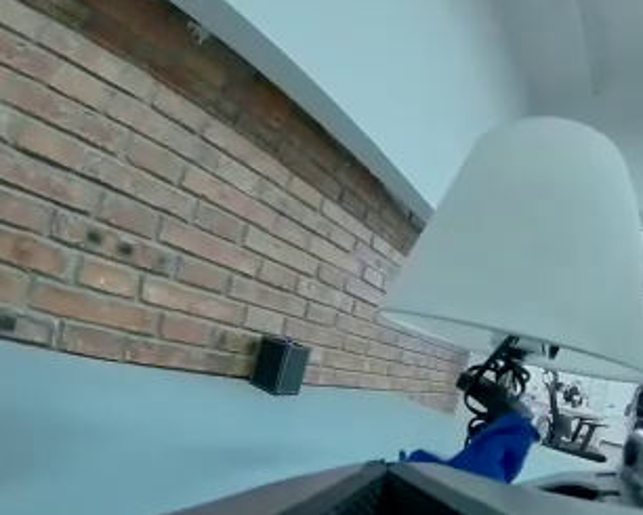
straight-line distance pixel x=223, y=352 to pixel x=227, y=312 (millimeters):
95
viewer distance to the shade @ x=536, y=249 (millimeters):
151
